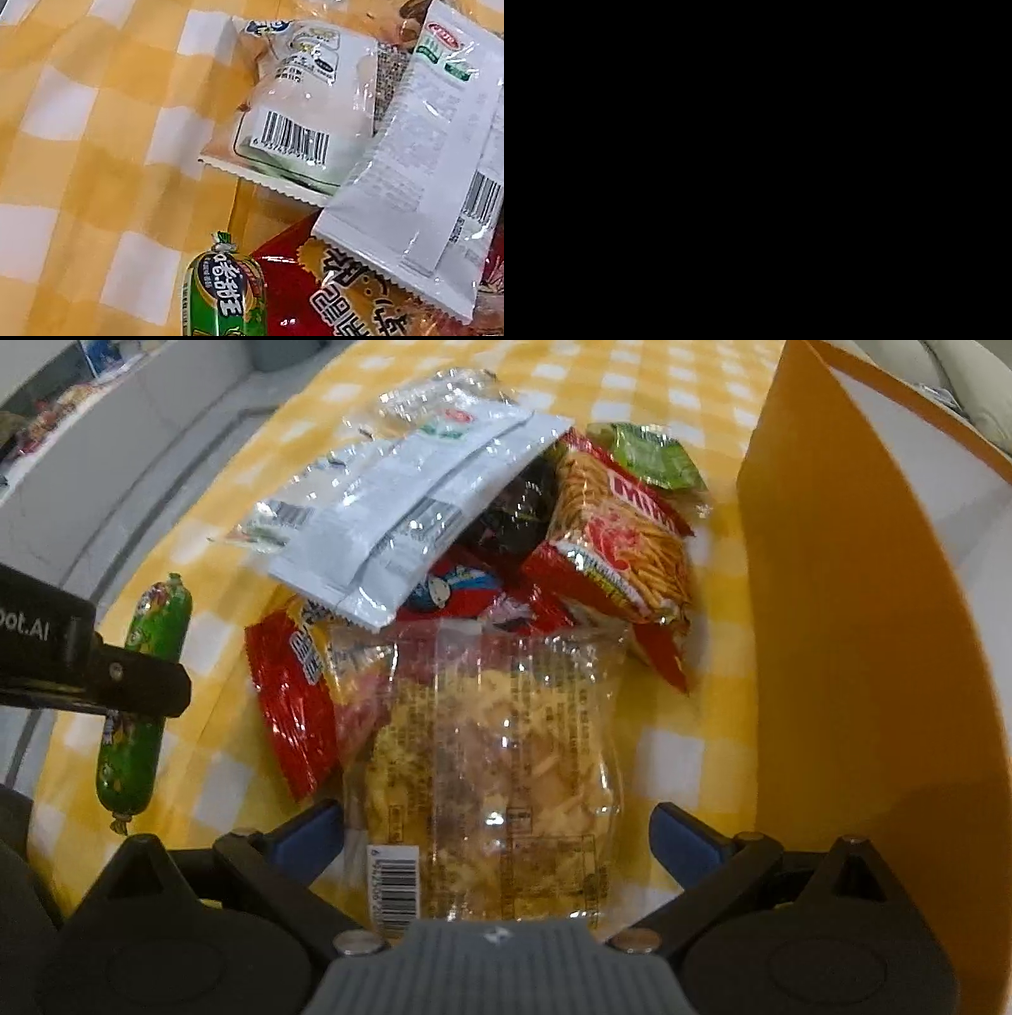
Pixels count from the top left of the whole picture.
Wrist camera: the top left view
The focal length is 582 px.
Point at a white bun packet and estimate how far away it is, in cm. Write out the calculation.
Location: (300, 99)
Endpoints: (253, 90), (372, 131)
Apparent size = √((372 - 253)² + (131 - 90)²) = 126 px
Real size ≈ 4.7 cm
Depth = focal length × real size / apparent size = 582 × 4.7 / 126 = 21.7 cm
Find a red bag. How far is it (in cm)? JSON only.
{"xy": [355, 324], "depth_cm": 20.2}
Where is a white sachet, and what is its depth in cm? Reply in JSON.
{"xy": [448, 161], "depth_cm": 20.0}
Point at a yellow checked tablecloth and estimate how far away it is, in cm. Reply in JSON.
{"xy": [74, 161], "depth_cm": 21.8}
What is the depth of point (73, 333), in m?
0.195
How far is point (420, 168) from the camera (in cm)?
19.7
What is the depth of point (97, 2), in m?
0.251
